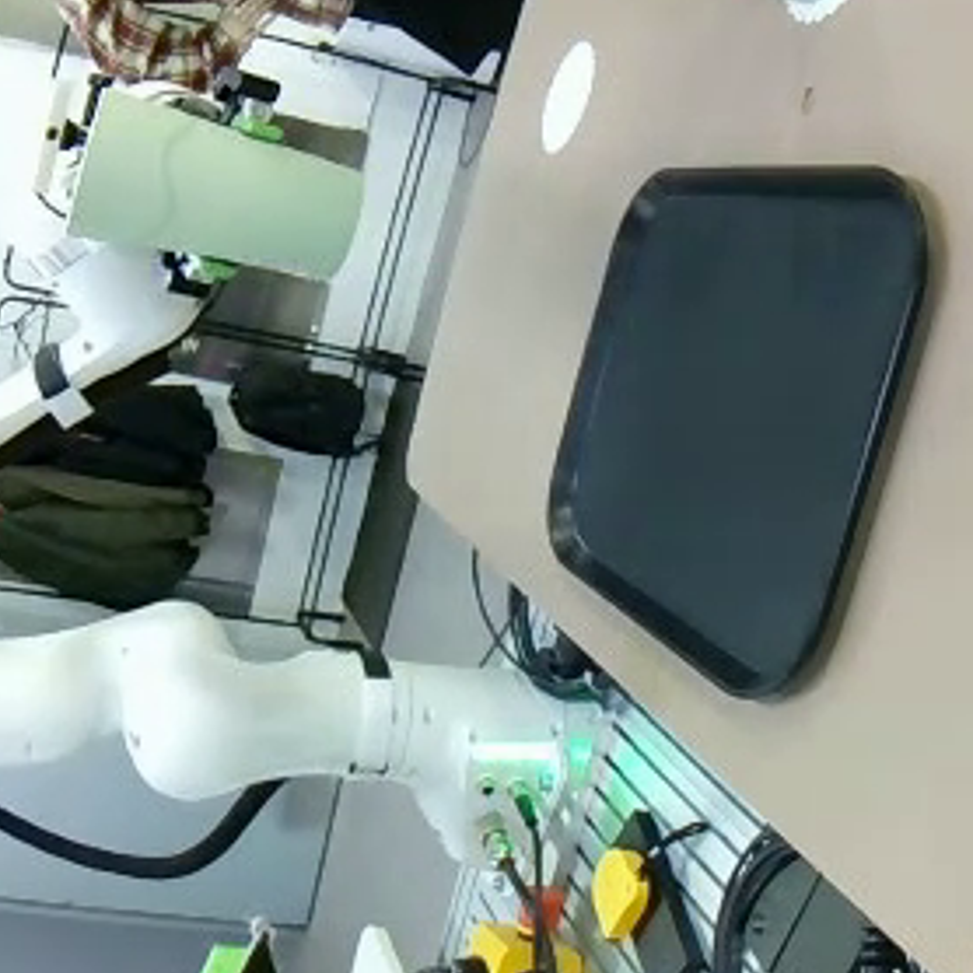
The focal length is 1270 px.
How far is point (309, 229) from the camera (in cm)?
68.5
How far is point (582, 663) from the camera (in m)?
1.093
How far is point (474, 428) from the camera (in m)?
1.059
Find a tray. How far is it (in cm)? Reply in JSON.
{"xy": [740, 421], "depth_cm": 67.2}
